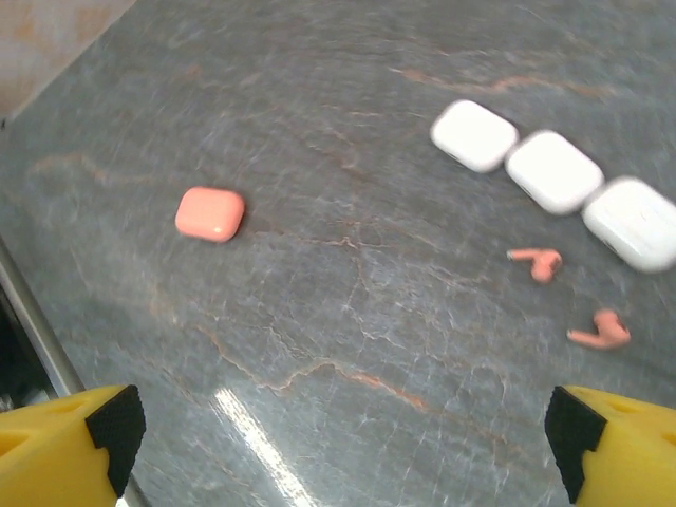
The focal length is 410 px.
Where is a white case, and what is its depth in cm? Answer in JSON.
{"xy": [470, 132], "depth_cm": 30.7}
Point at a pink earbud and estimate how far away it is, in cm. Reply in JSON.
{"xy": [614, 335], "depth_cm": 24.5}
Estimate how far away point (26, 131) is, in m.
0.489
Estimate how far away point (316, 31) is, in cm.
41.3
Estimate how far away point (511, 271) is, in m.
0.285
